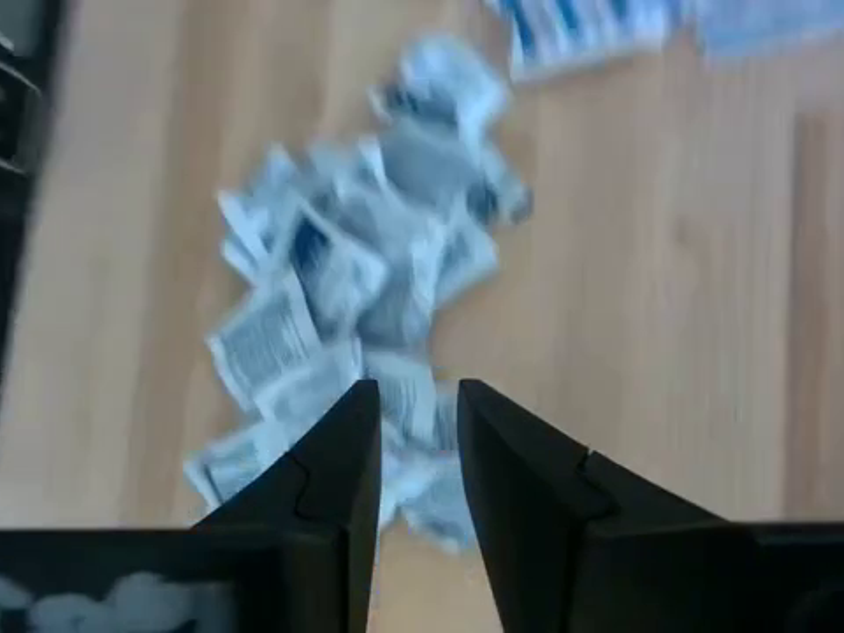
how far forward along the gripper's pointing direction is the white printed packet at pixel (264, 341) relative to the finger tips
A rough figure will do.
11cm
How far left/right must the TCP travel to sit in line with the white printed packet at pixel (264, 341)? A rough figure will do.
Left 5cm
